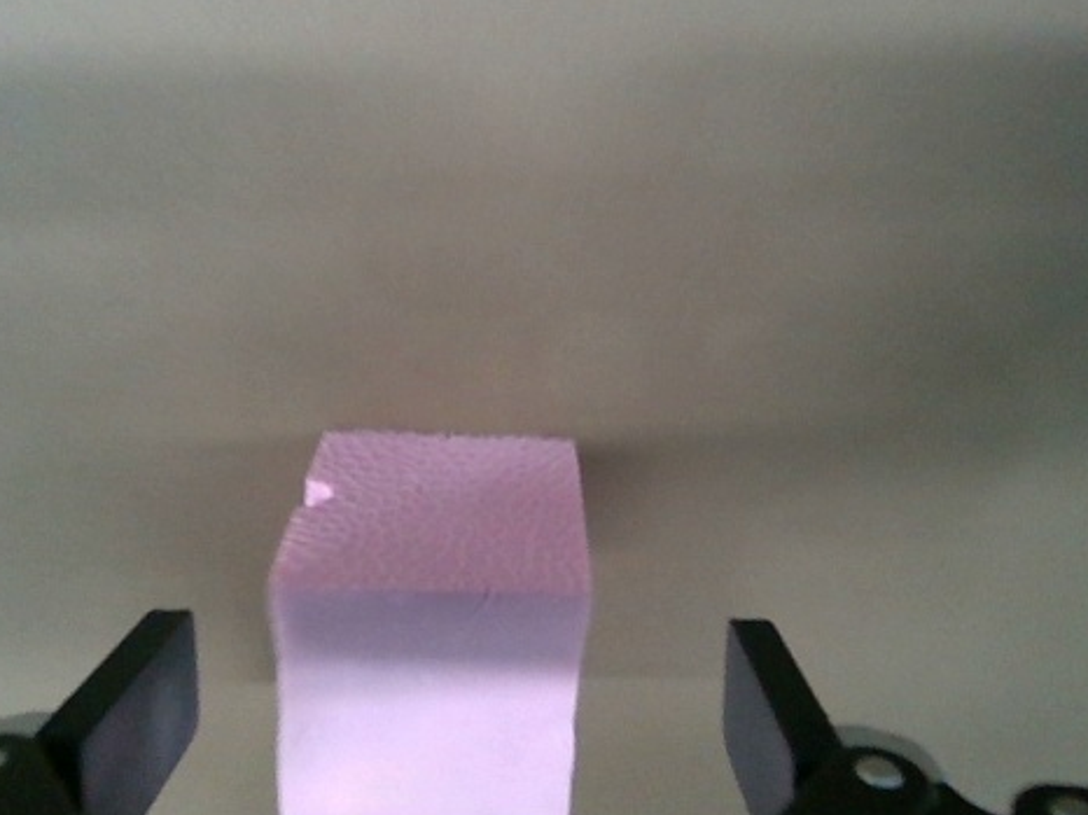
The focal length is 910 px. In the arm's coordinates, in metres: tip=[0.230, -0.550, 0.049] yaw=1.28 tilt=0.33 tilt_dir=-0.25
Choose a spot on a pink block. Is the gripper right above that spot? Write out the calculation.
Pink block: at (435, 652)
Spot straight below the gripper: (462, 648)
Error right in the picture ≈ -0.005 m
Error up in the picture ≈ -0.001 m
Picture right, in the arm's axes = (cos(yaw), sin(yaw)) = (cos(1.28), sin(1.28)) = (0.287, 0.958)
Picture up, in the arm's axes = (-sin(yaw), cos(yaw)) = (-0.958, 0.287)
Move = error right · picture right + error up · picture up = -0.005 · (0.287, 0.958) + (-0.001) · (-0.958, 0.287) = (0.000, -0.005) m
New position = tip + move = (0.230, -0.550) + (0.000, -0.005) = (0.230, -0.555) m
Length of the move = √(0.000² + (-0.005)²) = 0.005 m
Lined up (within 0.02 m)? 0.005 < 0.02, so yes
